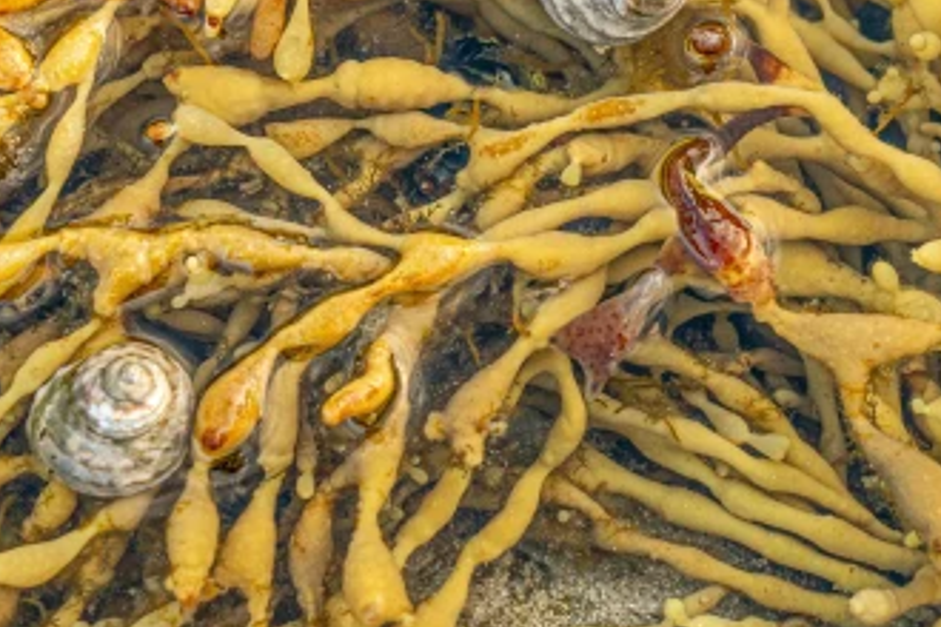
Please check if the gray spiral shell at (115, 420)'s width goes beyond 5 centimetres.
no
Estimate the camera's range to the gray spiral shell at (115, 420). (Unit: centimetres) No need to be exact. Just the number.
31
